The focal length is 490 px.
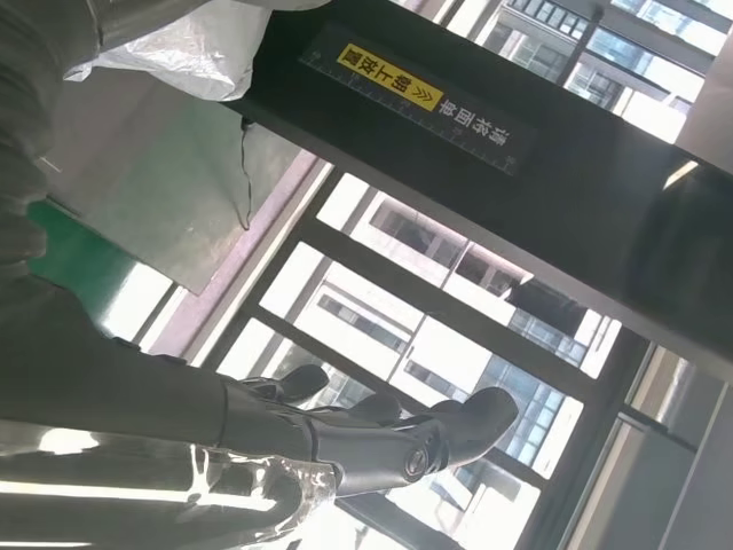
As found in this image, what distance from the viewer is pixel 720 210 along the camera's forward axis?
1.206 ft

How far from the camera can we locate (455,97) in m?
0.39

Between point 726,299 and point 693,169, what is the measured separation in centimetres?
10.4

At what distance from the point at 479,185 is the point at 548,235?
2.52 inches

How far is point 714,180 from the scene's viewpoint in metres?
0.37

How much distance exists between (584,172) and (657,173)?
58mm

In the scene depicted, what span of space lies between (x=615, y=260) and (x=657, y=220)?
4.7 centimetres

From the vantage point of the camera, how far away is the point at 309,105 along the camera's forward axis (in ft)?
1.29

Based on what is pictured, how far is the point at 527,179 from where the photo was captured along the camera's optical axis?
37.5 cm

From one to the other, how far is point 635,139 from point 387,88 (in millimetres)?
199

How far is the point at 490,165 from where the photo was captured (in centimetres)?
37.8

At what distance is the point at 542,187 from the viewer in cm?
37.3

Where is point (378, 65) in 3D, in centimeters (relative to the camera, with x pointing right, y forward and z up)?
(1.0, 39.9, 16.9)

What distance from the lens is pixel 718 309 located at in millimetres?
352

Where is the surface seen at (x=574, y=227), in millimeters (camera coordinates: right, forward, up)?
(157, 366, 36)

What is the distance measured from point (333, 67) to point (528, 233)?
0.668 ft

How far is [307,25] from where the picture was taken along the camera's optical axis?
0.41 m

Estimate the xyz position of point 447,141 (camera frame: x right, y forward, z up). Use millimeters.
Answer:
(63, 383, 104)
